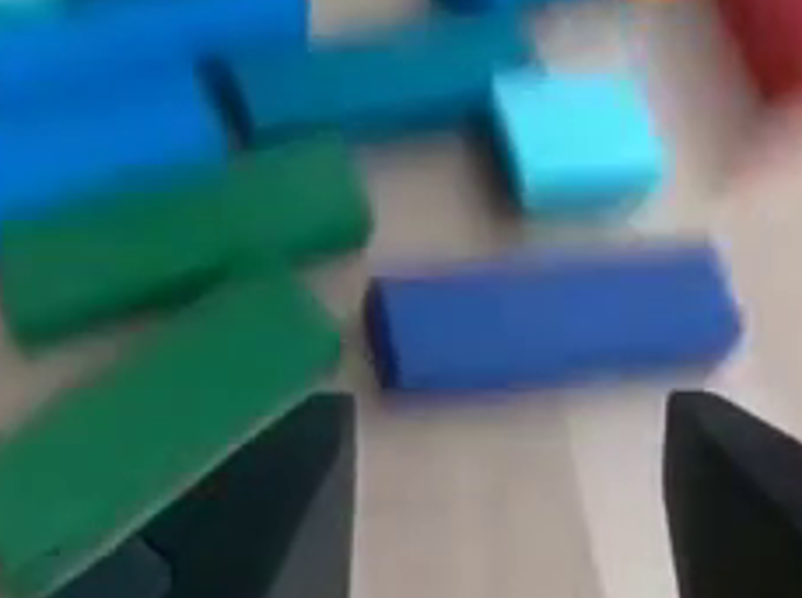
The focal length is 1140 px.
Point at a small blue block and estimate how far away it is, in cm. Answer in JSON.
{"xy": [548, 319], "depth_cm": 22.6}
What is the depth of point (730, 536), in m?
0.087
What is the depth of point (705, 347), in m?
0.232
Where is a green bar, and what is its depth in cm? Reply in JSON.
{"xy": [82, 473], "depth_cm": 19.1}
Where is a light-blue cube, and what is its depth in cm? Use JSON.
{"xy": [579, 141], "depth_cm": 25.0}
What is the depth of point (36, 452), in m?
0.192
